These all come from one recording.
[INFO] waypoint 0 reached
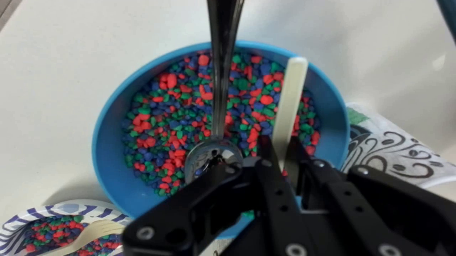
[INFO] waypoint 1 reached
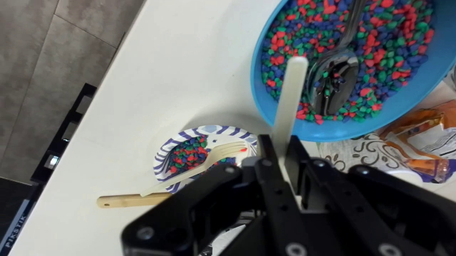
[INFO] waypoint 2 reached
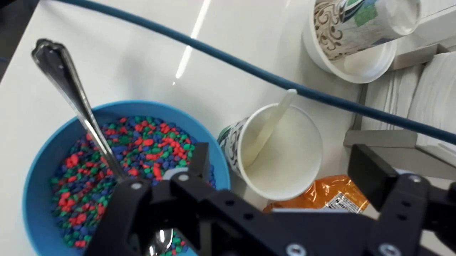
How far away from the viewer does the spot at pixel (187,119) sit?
Roughly 256 millimetres.
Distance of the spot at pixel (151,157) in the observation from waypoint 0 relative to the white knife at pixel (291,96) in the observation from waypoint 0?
~116 millimetres
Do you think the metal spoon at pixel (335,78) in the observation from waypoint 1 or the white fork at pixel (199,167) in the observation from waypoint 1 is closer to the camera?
Looks like the metal spoon.
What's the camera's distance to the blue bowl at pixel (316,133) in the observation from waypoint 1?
About 274 millimetres.
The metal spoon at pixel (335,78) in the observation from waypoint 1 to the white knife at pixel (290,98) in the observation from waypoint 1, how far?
Around 130 millimetres, point to point.
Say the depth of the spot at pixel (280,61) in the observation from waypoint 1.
Maybe 234 millimetres.
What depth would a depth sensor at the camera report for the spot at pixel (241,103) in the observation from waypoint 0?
190 millimetres.
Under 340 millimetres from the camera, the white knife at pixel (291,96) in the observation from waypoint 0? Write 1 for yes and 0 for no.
1
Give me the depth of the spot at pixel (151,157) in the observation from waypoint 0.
The camera is 200 millimetres from the spot at pixel (151,157) in the observation from waypoint 0.
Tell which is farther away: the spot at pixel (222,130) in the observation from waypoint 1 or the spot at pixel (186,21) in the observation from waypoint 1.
The spot at pixel (222,130) in the observation from waypoint 1 lies farther out.
